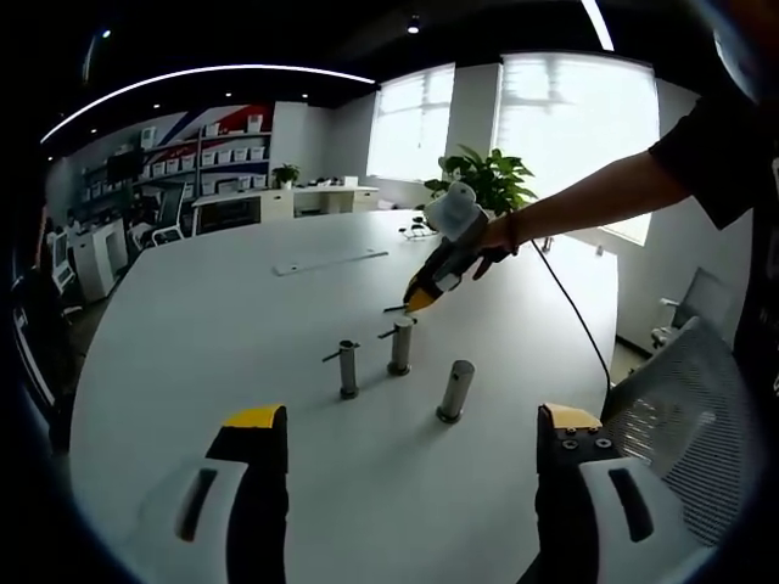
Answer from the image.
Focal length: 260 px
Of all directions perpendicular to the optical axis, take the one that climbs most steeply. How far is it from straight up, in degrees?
approximately 26 deg
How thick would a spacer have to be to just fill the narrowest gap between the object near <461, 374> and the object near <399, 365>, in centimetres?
approximately 6 cm
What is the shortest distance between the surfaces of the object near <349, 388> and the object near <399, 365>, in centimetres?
approximately 5 cm
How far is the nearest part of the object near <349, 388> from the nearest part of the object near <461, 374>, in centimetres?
approximately 8 cm
